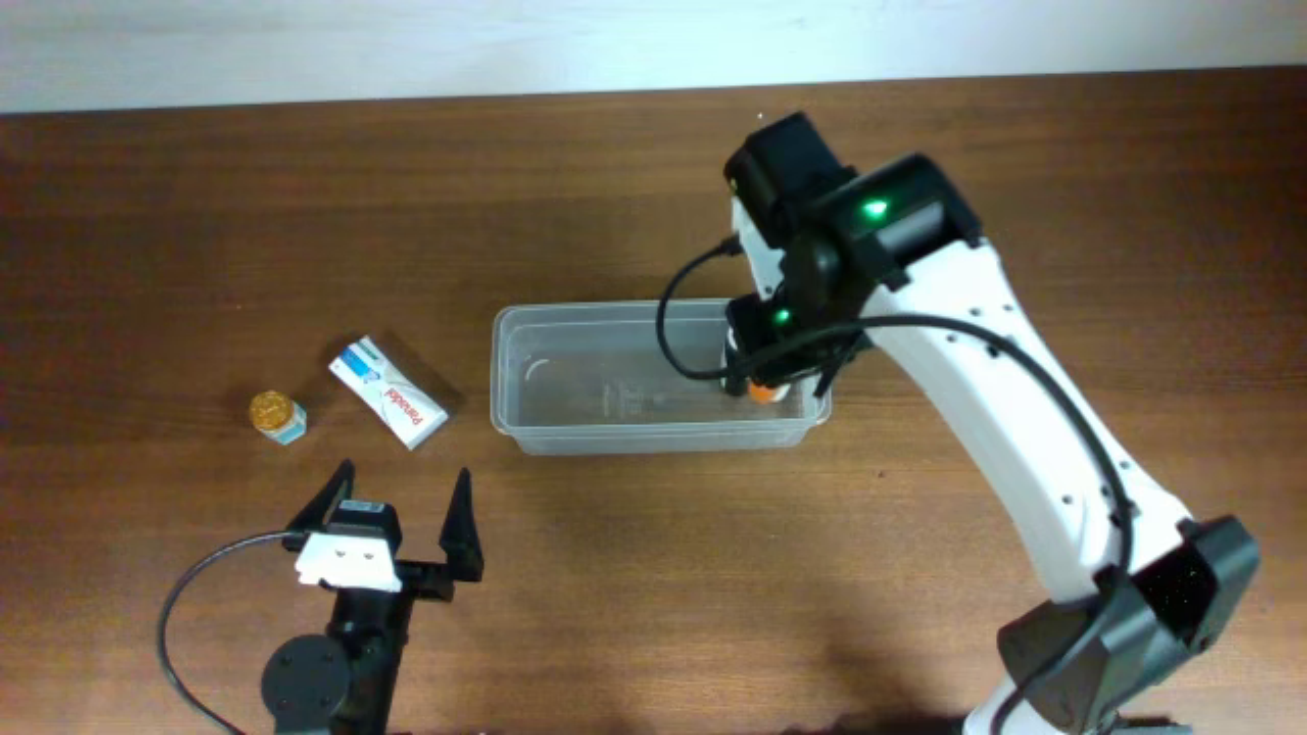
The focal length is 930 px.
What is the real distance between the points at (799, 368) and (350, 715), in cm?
38.0
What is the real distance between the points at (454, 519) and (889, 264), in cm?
40.0
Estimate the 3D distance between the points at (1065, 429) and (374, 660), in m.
0.494
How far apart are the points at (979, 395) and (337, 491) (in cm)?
51.2
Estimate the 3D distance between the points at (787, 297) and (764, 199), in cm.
7.2
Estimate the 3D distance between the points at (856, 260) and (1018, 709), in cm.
31.4
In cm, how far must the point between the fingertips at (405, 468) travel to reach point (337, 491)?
5.5
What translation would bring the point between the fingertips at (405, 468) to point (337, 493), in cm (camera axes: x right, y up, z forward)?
-5.0, -1.8, -1.4
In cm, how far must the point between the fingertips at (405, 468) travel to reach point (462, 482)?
5.5
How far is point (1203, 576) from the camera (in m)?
0.452
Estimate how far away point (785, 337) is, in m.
0.640
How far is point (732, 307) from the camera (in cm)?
65.8
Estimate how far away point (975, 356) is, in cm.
45.9
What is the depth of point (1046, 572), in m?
0.455
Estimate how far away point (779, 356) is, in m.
0.651
